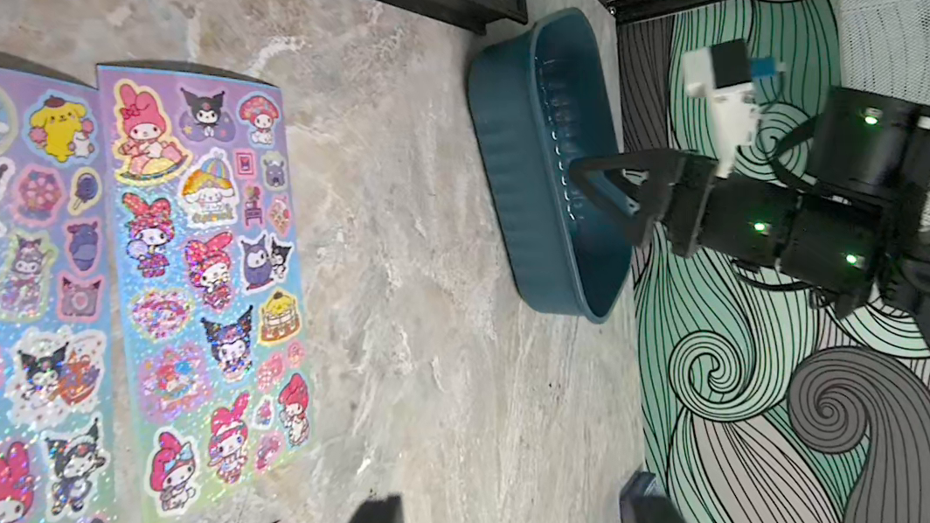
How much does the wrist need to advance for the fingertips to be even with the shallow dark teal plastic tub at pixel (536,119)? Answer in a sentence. Counting only the direction the gripper points, the shallow dark teal plastic tub at pixel (536,119) is ahead of the jaw tips by 33.7 cm.
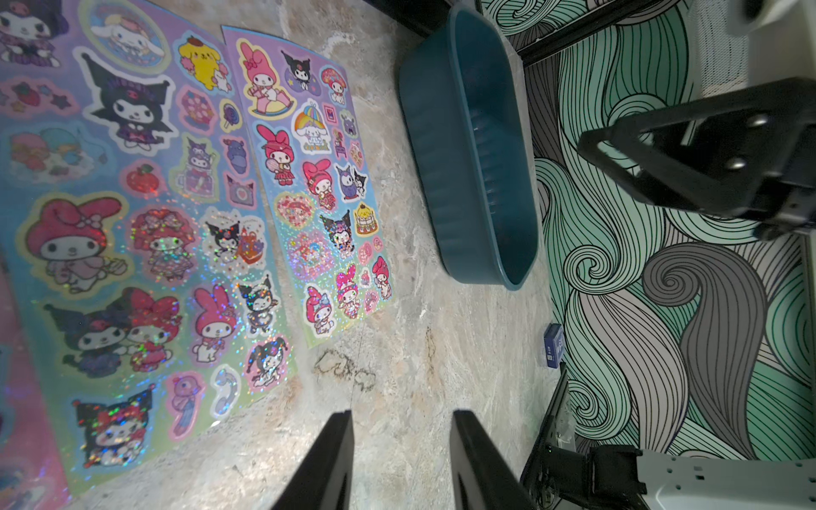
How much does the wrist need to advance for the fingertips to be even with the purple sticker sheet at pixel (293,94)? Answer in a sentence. Counting only the direction the gripper points, the purple sticker sheet at pixel (293,94) is ahead of the jaw tips by 13.9 cm.
